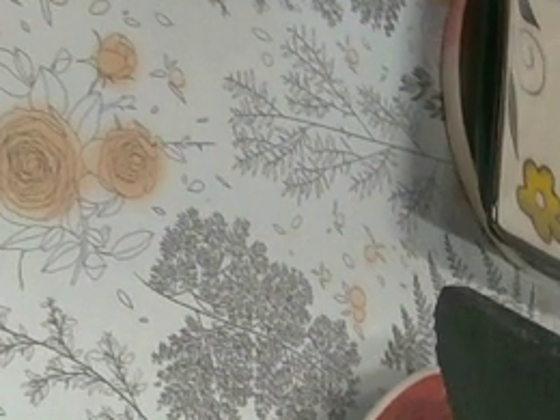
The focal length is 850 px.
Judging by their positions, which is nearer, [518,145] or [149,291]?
[149,291]

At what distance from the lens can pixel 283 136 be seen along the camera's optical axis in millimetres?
376

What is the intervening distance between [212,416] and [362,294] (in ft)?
0.36

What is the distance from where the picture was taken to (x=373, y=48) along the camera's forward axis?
0.43 meters

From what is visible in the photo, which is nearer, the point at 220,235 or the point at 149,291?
the point at 149,291

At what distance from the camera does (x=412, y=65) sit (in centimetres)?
45.7

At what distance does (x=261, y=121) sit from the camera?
1.206 ft

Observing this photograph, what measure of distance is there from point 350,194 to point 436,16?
0.14 metres

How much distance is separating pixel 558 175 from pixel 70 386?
30.8cm

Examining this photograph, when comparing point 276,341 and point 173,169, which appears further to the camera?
point 276,341

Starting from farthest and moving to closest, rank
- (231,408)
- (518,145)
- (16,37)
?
1. (518,145)
2. (231,408)
3. (16,37)

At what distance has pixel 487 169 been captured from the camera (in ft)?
1.36

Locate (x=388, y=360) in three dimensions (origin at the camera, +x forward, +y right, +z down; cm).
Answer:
(41.5, 5.1, 7.2)

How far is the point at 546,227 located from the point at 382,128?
0.336ft

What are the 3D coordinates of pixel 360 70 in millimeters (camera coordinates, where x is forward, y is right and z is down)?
(424, 39, -69)

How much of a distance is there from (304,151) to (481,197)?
0.10 metres

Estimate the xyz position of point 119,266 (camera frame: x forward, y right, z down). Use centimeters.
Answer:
(30.4, -5.9, 2.0)

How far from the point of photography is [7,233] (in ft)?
0.89

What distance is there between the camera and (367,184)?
417 millimetres

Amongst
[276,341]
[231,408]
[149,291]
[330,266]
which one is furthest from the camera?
[330,266]

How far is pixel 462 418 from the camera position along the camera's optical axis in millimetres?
139

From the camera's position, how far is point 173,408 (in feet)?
1.03

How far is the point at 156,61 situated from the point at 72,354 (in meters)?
0.12
